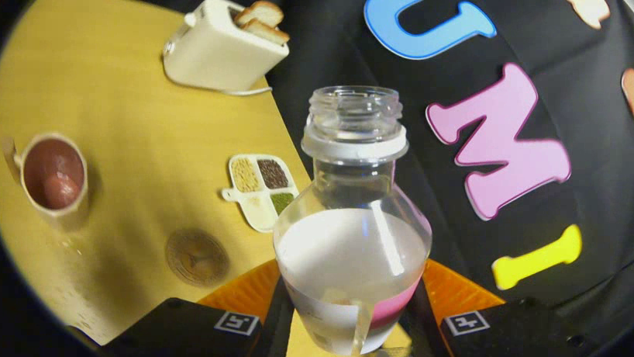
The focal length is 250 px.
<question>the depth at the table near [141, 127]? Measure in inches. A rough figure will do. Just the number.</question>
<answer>13</answer>
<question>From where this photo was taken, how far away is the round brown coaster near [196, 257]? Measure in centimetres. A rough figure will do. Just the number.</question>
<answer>29</answer>
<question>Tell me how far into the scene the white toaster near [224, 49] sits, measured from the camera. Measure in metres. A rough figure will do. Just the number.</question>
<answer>0.36</answer>
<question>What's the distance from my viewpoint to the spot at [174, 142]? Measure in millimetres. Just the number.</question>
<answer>363</answer>
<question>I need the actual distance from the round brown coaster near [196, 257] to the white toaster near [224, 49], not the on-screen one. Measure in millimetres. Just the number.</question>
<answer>367</answer>
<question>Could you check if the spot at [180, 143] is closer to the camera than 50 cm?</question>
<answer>yep</answer>
